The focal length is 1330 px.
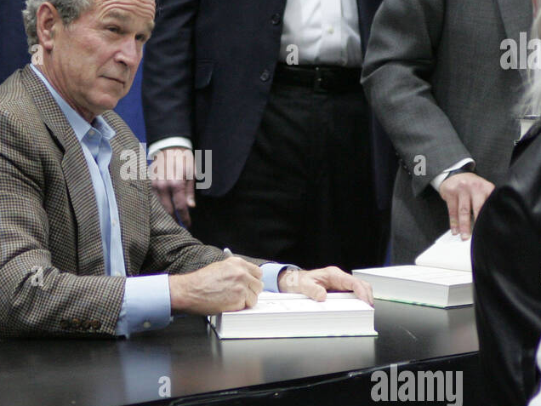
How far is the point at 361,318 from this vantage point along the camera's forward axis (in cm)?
218

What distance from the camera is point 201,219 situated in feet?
10.9

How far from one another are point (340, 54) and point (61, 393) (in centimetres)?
165

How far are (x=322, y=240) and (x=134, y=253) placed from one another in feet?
2.81

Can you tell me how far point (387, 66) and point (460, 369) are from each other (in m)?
0.99

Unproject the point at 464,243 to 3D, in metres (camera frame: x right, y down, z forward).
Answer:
(0.38, 0.08, 2.62)

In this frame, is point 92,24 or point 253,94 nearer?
point 92,24

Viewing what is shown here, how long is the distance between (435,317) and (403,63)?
755 millimetres

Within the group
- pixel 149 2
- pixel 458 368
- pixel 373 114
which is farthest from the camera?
pixel 373 114

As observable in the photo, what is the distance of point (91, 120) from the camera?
247 centimetres

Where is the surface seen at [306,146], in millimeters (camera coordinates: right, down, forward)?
(87, -136, 3248)

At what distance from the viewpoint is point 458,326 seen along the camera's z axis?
2297mm

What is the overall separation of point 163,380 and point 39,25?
881mm

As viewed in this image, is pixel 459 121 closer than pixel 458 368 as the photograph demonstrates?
No

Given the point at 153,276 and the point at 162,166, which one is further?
the point at 162,166

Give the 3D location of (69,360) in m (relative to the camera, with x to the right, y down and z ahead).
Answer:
(-0.30, 0.24, 2.01)

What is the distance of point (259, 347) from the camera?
2094 mm

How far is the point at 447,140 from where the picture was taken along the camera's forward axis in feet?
9.19

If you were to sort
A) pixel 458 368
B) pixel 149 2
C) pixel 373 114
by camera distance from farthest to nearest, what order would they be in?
1. pixel 373 114
2. pixel 149 2
3. pixel 458 368

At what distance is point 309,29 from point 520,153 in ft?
5.27

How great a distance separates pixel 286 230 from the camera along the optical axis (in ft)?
10.8

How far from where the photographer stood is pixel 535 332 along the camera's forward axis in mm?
1601

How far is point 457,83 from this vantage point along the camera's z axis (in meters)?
2.92
